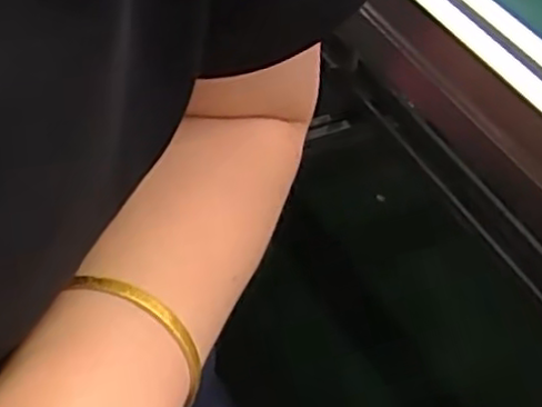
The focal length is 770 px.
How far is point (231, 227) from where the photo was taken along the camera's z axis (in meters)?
0.30

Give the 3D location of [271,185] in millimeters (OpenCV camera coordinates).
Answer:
(0, -8, 329)

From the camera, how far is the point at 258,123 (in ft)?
1.06

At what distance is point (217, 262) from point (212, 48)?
8.5cm

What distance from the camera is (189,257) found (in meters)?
0.28

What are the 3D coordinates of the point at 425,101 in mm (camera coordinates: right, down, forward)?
(85, -56, 419)

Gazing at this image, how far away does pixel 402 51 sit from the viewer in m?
0.42

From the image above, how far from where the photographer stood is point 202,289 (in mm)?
278

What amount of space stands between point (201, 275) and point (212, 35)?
0.09m

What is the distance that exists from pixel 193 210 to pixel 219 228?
14 mm

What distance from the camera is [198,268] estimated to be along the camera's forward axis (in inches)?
10.98

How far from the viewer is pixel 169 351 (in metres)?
0.24

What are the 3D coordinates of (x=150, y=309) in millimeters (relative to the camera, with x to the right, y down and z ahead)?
(-37, 33, 244)

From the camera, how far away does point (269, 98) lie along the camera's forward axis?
33.1 centimetres

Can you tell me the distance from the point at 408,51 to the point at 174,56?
21.8cm

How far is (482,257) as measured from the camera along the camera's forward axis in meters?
0.41
